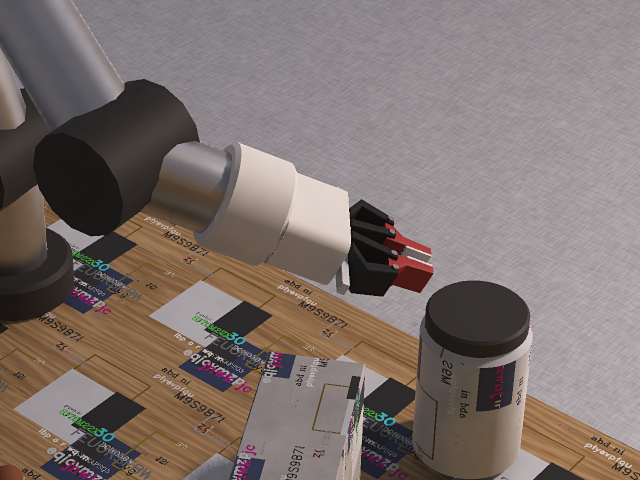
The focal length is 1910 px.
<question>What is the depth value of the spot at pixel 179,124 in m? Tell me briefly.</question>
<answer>Depth: 1.26 metres.</answer>
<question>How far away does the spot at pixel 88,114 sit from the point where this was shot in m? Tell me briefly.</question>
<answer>Maybe 1.24 metres.</answer>
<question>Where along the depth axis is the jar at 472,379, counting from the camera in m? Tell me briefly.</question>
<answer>About 1.38 metres.</answer>
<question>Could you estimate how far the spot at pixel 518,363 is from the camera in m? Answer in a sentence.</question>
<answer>It's roughly 1.38 metres from the lens.</answer>
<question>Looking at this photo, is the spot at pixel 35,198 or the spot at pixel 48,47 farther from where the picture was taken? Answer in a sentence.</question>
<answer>The spot at pixel 35,198 lies farther out.</answer>
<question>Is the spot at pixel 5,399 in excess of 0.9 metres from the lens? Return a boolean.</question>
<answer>True</answer>
